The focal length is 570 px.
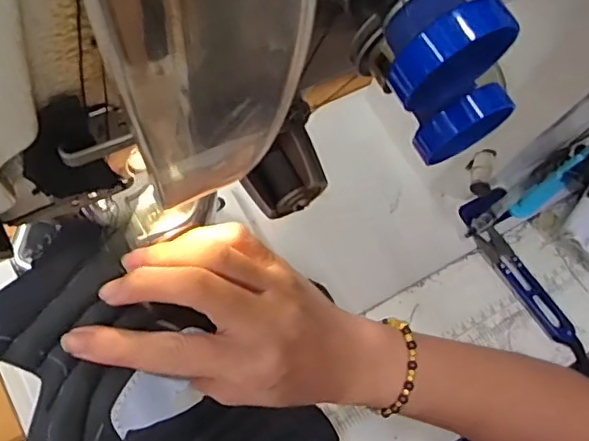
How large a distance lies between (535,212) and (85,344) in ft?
1.424

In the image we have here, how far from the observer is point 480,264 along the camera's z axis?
0.503 meters

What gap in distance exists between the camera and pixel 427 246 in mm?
507

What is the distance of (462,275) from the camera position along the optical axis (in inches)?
19.60

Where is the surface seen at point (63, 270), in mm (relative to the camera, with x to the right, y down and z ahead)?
(-102, 22, 252)

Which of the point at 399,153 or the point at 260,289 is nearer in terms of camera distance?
the point at 260,289

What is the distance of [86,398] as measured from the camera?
23.9 centimetres

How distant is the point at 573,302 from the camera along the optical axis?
0.498 m

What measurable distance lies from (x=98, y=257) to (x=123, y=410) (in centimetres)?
6.8

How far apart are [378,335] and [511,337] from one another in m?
0.219

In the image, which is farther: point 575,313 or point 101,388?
point 575,313

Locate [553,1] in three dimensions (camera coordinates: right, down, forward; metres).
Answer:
(0.139, -0.118, 0.312)

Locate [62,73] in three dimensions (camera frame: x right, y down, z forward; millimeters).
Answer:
(-47, -30, 115)

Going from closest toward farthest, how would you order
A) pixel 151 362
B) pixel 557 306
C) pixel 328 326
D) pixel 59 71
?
pixel 59 71 < pixel 151 362 < pixel 328 326 < pixel 557 306

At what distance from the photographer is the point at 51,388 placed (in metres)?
0.239

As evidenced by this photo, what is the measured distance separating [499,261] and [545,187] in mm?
94

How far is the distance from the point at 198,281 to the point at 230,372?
0.043 meters

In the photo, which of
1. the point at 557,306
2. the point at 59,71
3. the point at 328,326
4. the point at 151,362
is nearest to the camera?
the point at 59,71

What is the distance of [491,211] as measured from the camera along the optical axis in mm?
508

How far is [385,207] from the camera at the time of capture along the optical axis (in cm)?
51.2

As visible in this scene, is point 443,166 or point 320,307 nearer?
point 320,307

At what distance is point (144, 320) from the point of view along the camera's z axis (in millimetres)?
253

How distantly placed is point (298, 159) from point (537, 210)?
1.498ft
